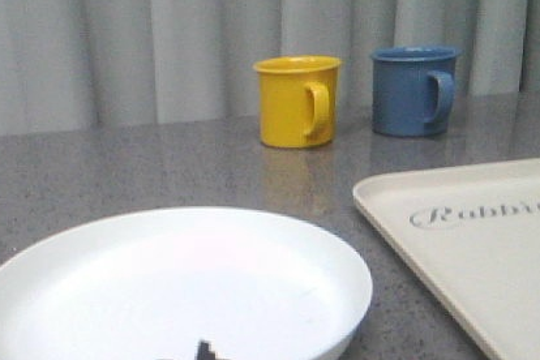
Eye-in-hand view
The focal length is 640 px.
sensor-to-tray located at (509, 240) distance (cm): 35.5
the round white plate located at (118, 295) camera range (cm): 33.8
the yellow mug located at (296, 86) observed depth (cm): 54.7
camera range to the blue mug located at (412, 75) (cm): 55.3
width (the blue mug located at (412, 75)) (cm): 7.2
